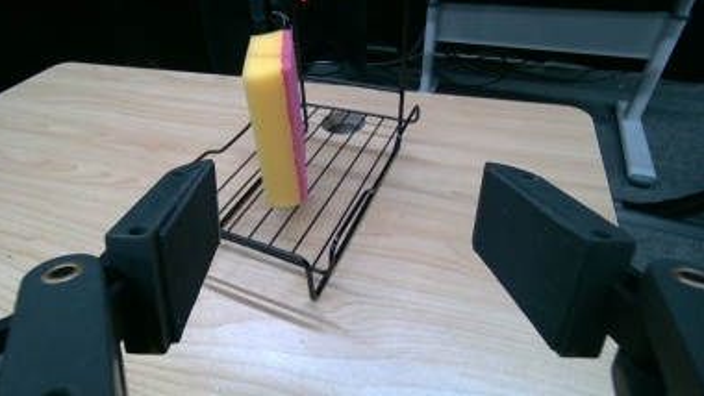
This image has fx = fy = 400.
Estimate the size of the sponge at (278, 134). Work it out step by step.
Physical size ≈ 12.3 cm
Opposite edges: (263, 35), (290, 205)
Apparent size = √((290 - 263)² + (205 - 35)²) = 172 px
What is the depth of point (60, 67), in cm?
67.9
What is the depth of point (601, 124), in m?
1.473
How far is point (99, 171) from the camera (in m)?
0.428
